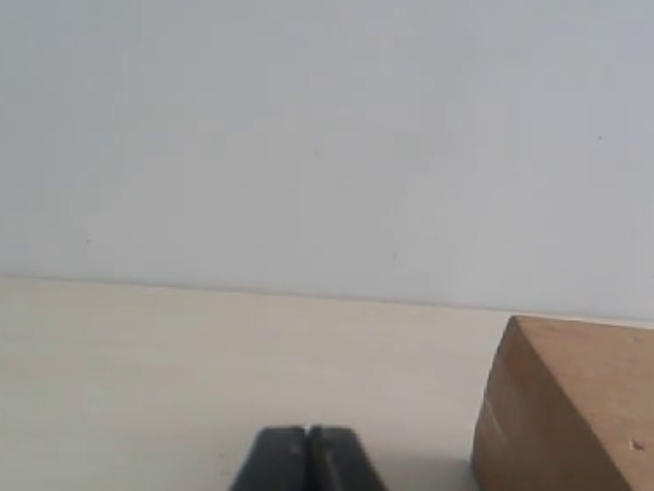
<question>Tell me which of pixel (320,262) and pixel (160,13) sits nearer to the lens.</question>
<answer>pixel (160,13)</answer>
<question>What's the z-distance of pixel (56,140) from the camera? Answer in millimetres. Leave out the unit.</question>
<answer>635</answer>
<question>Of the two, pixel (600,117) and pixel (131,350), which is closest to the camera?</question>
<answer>pixel (131,350)</answer>
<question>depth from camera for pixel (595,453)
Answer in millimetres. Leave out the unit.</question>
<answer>376</answer>
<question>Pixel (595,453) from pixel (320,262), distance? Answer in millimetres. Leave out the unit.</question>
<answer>369</answer>
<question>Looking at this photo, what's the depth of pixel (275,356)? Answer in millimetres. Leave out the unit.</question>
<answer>616</answer>
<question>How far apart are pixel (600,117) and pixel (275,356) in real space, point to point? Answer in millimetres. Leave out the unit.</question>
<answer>328</answer>
